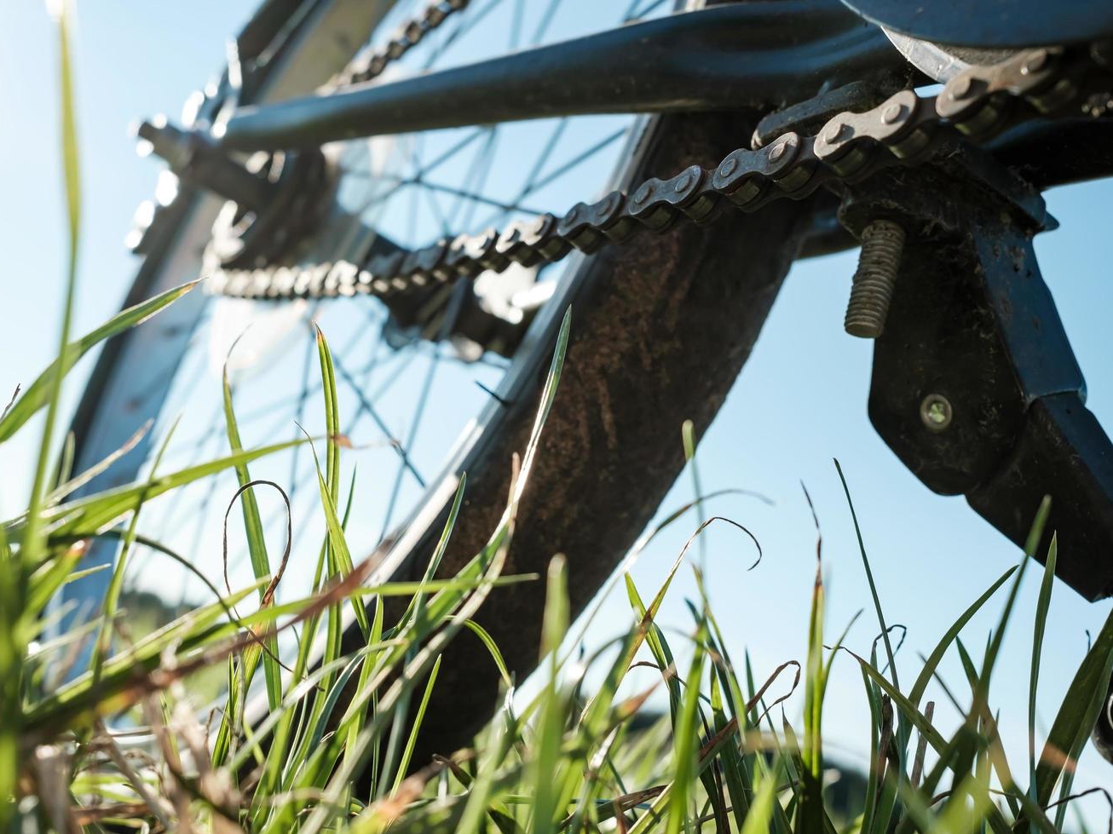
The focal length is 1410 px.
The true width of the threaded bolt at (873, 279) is 0.8 cm.
